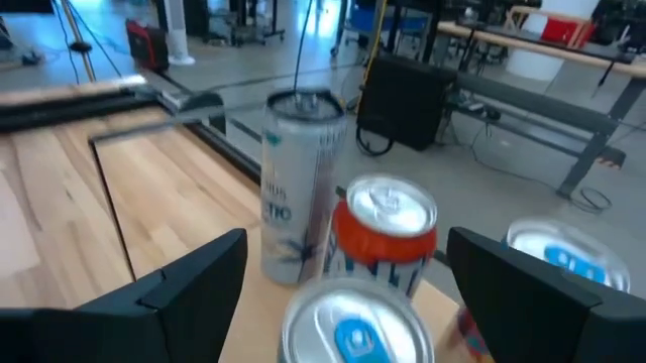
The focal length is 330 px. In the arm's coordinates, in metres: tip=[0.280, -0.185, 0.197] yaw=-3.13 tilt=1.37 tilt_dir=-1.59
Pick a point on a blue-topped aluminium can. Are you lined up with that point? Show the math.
Blue-topped aluminium can: at (352, 328)
Going straight down, the gripper lands at: (339, 300)
Gap right in the image ~ 0.004 m
Gap up in the image ~ -0.012 m
Image right, in the arm's axes = (cos(yaw), sin(yaw)) = (cos(-3.13), sin(-3.13)) = (-1.000, -0.012)
Image up, in the arm's axes = (-sin(yaw), cos(yaw)) = (0.012, -1.000)
Move = gap right * image right + gap up * image up = 0.004 * (-1.000, -0.012) + (-0.012) * (0.012, -1.000) = (-0.004, 0.012) m
Target = tip + move = (0.280, -0.185) + (-0.004, 0.012) = (0.276, -0.173) m
Length of the move = sqrt((-0.004)**2 + 0.012**2) = 0.013 m
Lined up (within 0.02 m)? 0.013 < 0.02, so yes
